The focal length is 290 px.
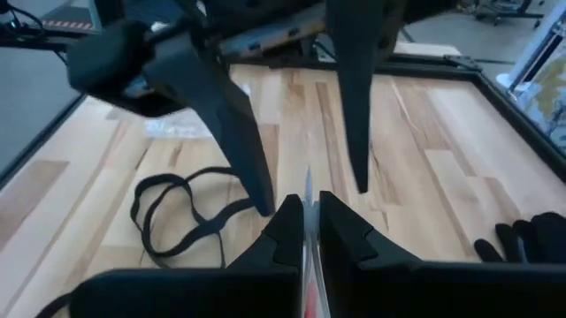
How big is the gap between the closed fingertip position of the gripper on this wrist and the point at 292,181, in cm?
26.2

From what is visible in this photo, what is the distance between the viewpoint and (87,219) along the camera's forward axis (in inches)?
12.18

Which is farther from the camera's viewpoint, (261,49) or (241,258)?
(261,49)

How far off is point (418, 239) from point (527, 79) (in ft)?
5.264

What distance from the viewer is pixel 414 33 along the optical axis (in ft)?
9.955

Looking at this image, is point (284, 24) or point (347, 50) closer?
point (347, 50)

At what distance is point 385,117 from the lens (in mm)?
488

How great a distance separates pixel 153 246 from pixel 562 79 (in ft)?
5.223

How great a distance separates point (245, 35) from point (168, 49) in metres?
0.037

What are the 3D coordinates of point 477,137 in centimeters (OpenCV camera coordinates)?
(32.1, -3.5, 46.7)

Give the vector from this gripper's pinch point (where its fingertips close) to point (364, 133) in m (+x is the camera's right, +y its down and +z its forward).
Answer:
(0.022, -0.028, 0.004)

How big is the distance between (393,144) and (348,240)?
40.3 cm

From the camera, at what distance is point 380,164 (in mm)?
404

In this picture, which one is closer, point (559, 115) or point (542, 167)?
point (542, 167)

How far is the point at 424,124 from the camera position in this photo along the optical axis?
48.3 centimetres

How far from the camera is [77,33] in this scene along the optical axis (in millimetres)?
593

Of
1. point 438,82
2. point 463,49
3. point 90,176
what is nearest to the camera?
point 90,176

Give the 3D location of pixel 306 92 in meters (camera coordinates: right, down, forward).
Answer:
(0.047, -0.121, 0.526)

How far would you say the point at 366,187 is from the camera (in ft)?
0.384

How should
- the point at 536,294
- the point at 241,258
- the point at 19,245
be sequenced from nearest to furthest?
the point at 536,294 < the point at 241,258 < the point at 19,245

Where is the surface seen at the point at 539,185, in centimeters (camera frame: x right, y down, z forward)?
(35.8, 3.8, 39.6)

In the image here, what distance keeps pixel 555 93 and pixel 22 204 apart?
1.696 metres

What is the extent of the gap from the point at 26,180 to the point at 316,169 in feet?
1.162

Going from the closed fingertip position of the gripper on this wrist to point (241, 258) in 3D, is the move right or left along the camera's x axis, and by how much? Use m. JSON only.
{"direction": "left", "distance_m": 0.019}

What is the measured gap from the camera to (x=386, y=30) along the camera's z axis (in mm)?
126

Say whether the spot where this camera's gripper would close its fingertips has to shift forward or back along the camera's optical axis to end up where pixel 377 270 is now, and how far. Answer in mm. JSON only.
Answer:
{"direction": "back", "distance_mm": 55}

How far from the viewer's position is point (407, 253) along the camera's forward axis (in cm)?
6.3
